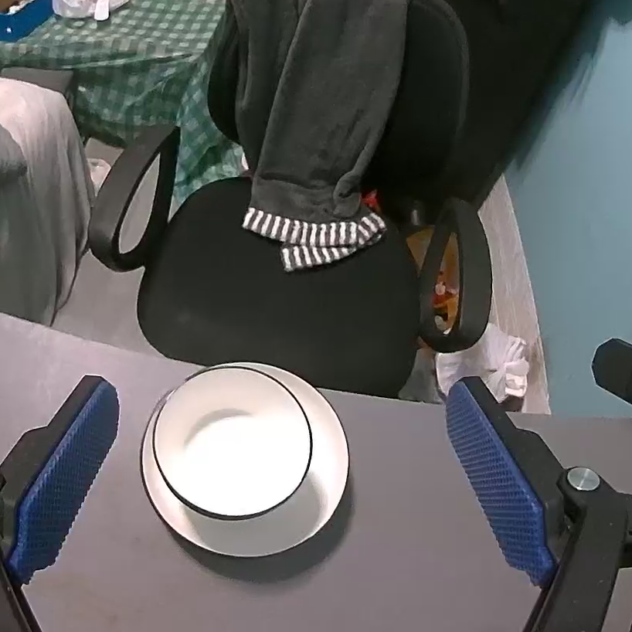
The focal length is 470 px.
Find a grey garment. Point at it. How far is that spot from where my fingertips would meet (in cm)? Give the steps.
Where the fingertips would meet: pixel (279, 375), depth ≈ 13.1 cm
Grey garment: pixel (322, 94), depth ≈ 75.1 cm
Ahead = object depth − fingertip depth = 75.1 − 13.1 = 62.0 cm
Right of the fingertips ≈ 7.0 cm
Down from the fingertips ≈ -29.5 cm
Distance = √(ahead² + right² + down²) = √(62.0² + 7.0² + (-29.5)²) = 69.0 cm
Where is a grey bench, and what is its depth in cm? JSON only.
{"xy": [253, 620], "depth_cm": 31.3}
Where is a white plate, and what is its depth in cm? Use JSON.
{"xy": [331, 477], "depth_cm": 35.6}
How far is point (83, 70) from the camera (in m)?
1.307
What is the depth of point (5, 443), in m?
0.364
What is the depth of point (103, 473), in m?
0.370
